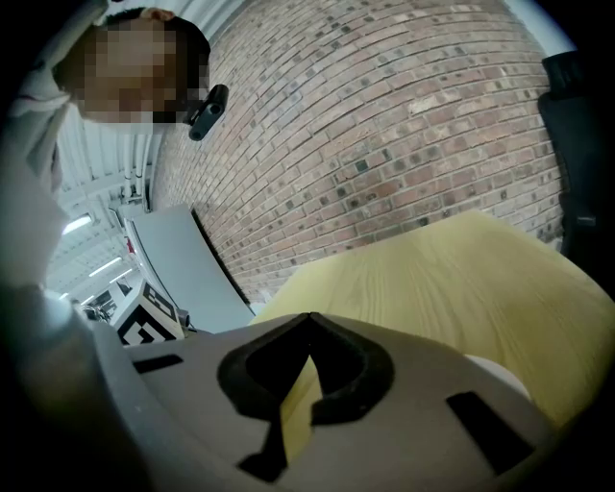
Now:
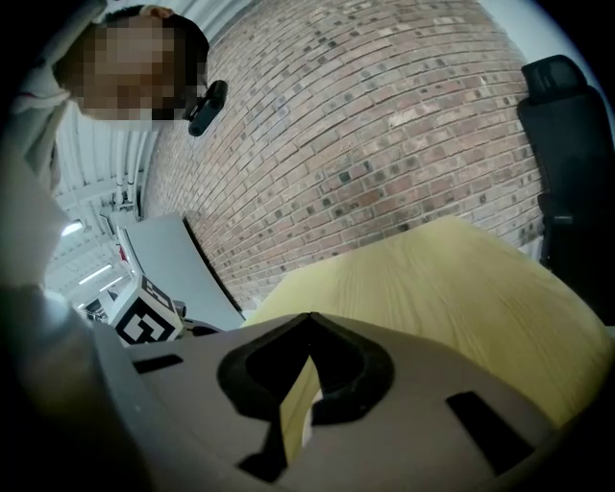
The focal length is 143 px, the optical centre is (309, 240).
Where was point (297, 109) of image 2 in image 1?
[310, 94]
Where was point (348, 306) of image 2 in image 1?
[372, 306]
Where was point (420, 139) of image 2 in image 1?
[441, 128]
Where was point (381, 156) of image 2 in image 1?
[401, 144]
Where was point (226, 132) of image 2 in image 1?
[235, 120]
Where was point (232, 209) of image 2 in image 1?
[241, 199]
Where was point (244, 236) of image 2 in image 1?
[253, 228]
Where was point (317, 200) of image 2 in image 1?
[331, 190]
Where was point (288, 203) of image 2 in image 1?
[300, 193]
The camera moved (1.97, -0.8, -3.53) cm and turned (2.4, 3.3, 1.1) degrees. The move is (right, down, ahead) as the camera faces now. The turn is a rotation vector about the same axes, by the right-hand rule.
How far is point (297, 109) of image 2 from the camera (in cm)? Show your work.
In image 1: (310, 94)
Lens distortion: too large to triangulate
Estimated depth ≈ 50.4 cm
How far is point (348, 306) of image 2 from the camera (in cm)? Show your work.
In image 1: (372, 306)
Lens distortion: too large to triangulate
Estimated depth ≈ 24.3 cm
